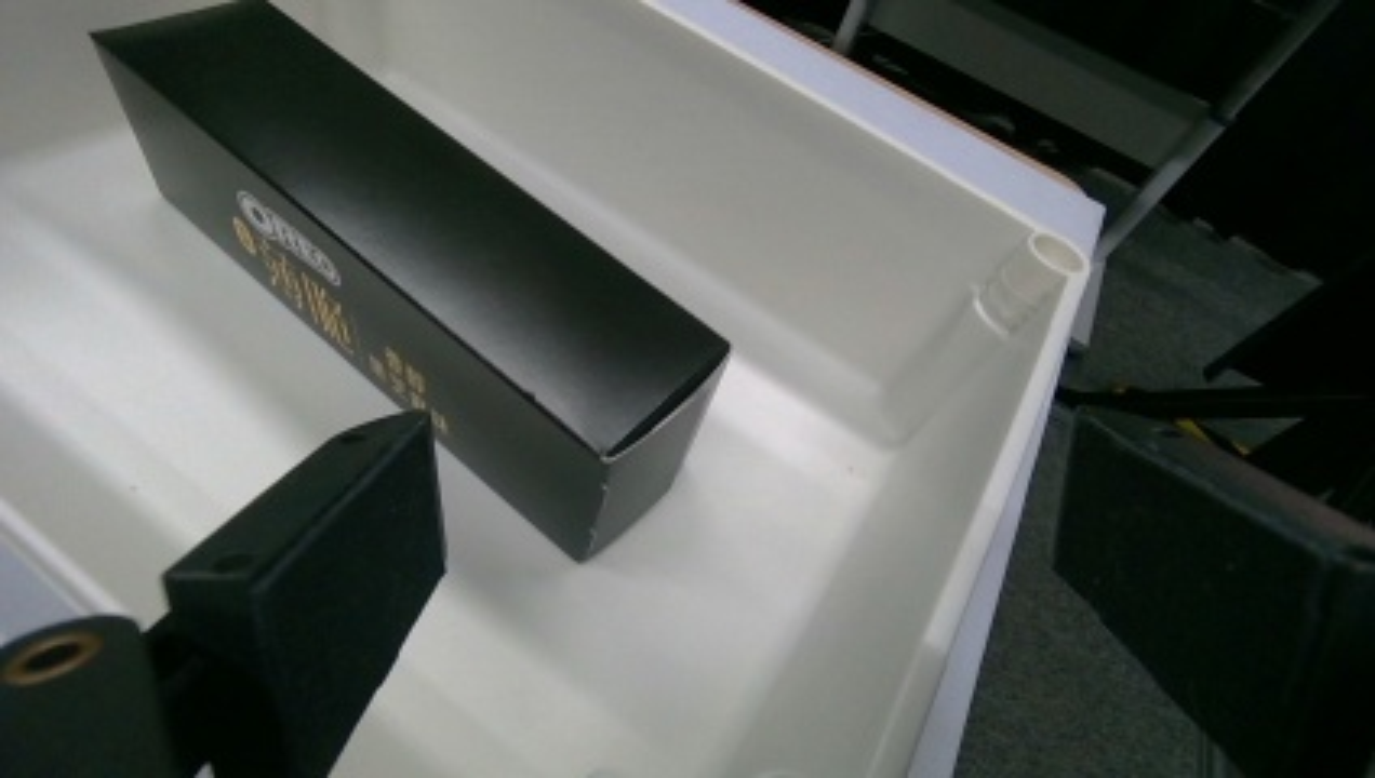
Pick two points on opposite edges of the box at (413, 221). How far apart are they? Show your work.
Real span ≈ 6.9 cm
Edge pixels: (318, 332), (473, 153)
Span in pixels = √((473 - 318)² + (332 - 153)²) = 237 px
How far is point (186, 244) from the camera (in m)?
0.22
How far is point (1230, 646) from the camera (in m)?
0.07
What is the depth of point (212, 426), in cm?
18.6
